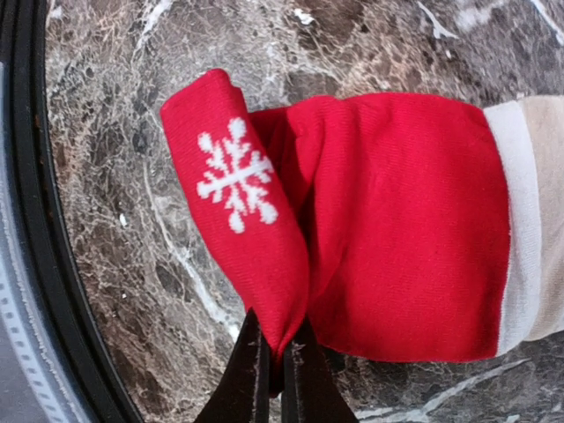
Operator: How far is the point at 174,367 from me, looking through this camera (m)? Leave out the unit.
Robot: 0.115
Operator: Camera distance of the point at 467,234 (m)? Leave out the unit.
Robot: 0.072
Operator: Based on this photo, what's the distance between the point at 145,323 and the point at 467,234 (m)? Leave out the unit.
Robot: 0.125
Operator: Say whether the point at 288,172 is located less than 0.2 m from the camera that shot this.
Robot: Yes
Operator: Checking: how far is the point at 174,367 from the point at 324,175 (m)? Leave out the unit.
Robot: 0.102
Operator: How long would a straight line from the point at 435,165 to the point at 288,172 be (m)? Leave out the unit.
Robot: 0.041
